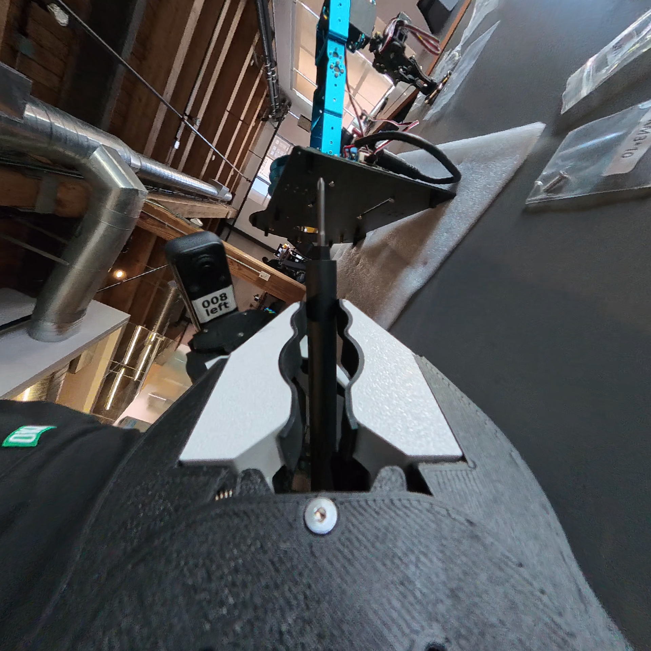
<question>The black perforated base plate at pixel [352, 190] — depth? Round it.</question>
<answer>That's 0.22 m.</answer>
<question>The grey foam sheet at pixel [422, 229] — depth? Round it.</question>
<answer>That's 0.23 m.</answer>
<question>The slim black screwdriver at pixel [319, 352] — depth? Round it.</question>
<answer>That's 0.14 m.</answer>
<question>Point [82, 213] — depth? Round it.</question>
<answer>That's 2.46 m.</answer>
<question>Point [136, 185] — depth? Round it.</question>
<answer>That's 2.50 m.</answer>
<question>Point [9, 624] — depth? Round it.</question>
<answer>That's 0.15 m.</answer>
